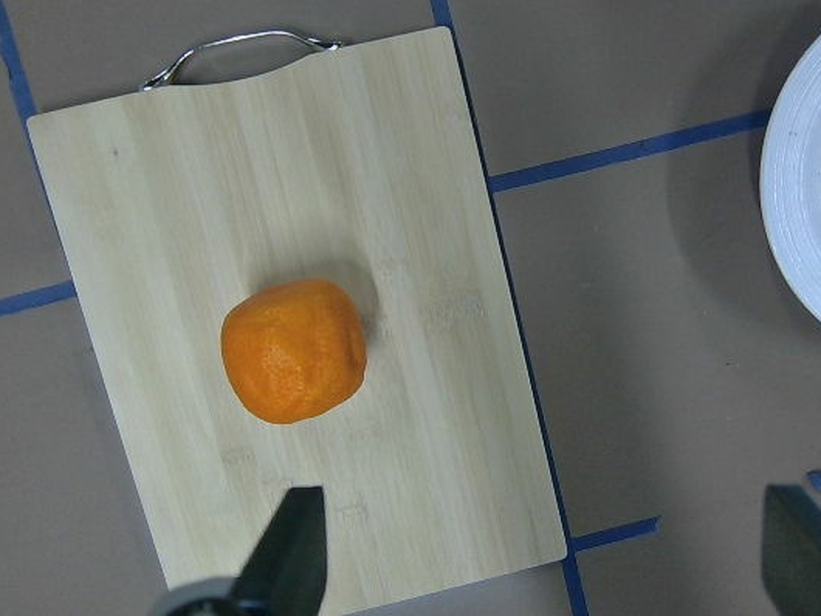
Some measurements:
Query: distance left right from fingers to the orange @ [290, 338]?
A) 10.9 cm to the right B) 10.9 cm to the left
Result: B
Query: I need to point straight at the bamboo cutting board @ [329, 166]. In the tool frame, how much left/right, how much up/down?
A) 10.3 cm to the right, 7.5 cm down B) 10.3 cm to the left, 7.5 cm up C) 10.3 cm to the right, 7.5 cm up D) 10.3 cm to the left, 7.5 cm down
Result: B
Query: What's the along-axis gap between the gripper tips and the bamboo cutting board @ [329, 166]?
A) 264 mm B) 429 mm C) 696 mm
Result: A
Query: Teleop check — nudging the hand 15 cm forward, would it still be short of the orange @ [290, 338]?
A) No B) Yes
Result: B
